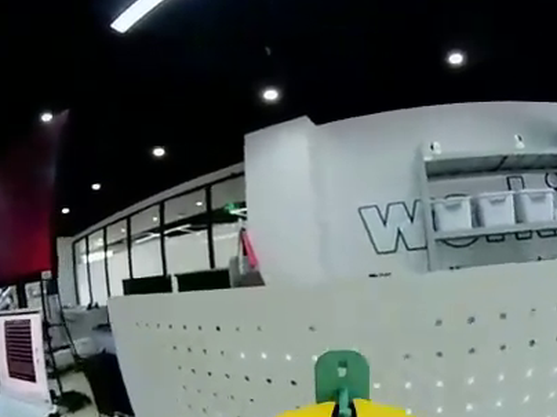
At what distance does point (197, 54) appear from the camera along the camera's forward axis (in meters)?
2.37

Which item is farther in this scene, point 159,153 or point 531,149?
point 159,153

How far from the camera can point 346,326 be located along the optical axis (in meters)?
0.21

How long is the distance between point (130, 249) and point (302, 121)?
12.805 ft

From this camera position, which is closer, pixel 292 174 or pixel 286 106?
pixel 292 174

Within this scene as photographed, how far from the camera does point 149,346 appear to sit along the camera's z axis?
1.070 feet

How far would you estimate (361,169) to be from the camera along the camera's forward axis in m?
2.67

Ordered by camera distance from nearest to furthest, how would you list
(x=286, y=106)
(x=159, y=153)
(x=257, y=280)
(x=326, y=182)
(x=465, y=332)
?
1. (x=465, y=332)
2. (x=257, y=280)
3. (x=326, y=182)
4. (x=286, y=106)
5. (x=159, y=153)

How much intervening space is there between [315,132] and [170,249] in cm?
289.7

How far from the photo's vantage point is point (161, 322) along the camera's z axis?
31.4 centimetres

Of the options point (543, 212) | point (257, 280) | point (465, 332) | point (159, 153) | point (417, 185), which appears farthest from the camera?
point (159, 153)

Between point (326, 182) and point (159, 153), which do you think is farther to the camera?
point (159, 153)

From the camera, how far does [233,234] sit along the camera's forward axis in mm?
3761

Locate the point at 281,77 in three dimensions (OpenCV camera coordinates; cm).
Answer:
(-2.6, -133.9, 277.2)

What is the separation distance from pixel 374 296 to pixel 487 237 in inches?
97.58

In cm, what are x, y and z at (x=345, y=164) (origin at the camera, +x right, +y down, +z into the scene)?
(62.9, -43.7, 275.8)

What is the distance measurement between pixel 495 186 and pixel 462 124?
0.68 meters

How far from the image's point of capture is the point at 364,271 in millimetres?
2515

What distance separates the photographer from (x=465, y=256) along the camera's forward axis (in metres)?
2.08

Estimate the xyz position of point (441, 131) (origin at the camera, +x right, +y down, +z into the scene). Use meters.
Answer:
(1.473, -0.799, 2.381)

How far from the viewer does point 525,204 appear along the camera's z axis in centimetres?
147.8

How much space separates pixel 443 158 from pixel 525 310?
197.3cm

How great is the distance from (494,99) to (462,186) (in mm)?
1042
